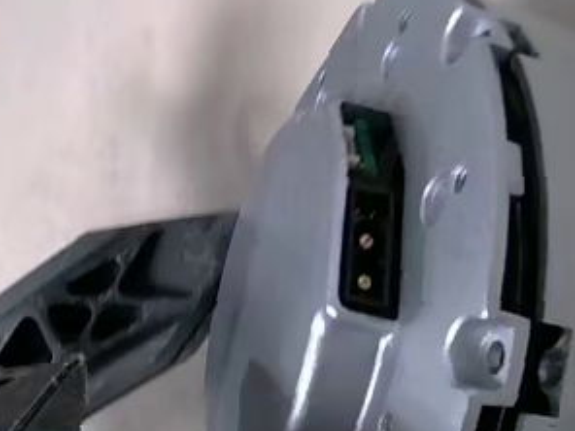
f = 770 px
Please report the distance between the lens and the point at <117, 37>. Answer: Roughly 30.3 cm from the viewpoint.
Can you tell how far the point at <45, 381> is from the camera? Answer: Maybe 9.1 cm.
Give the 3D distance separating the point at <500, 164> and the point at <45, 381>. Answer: Close to 5.8 cm.
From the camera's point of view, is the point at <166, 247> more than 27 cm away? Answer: no
